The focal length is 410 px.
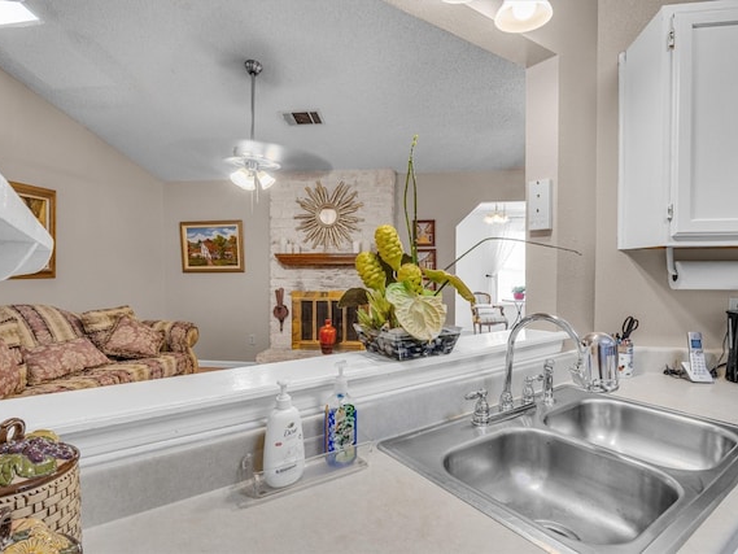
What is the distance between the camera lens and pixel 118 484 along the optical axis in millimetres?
710

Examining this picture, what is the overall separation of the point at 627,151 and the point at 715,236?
0.47 meters

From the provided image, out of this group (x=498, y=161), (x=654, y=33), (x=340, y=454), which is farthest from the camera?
(x=498, y=161)

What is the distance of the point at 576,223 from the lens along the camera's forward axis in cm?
167

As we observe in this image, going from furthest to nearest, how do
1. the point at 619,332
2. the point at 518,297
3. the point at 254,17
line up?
the point at 518,297, the point at 254,17, the point at 619,332

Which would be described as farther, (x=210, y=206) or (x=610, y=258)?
(x=210, y=206)

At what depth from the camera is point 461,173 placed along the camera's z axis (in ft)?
16.9

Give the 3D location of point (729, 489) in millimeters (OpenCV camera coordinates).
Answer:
(697, 411, 781)

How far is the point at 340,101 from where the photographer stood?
379 centimetres

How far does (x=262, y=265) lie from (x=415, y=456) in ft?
15.6

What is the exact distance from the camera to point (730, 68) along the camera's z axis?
135 centimetres

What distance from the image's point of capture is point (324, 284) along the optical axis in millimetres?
5236

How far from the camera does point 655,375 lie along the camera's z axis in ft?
5.31

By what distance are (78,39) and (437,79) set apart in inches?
113

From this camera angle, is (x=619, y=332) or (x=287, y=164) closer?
(x=619, y=332)

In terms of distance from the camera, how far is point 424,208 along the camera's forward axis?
524cm

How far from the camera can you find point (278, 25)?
2964mm

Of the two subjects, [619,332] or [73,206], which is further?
[73,206]

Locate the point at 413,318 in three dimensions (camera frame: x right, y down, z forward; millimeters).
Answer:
(111, 104, 1023)

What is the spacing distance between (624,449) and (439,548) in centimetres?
94

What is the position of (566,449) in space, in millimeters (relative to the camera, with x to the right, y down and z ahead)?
(495, 433, 1023)

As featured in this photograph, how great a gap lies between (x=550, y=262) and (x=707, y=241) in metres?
0.51

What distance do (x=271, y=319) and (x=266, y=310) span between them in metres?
0.15
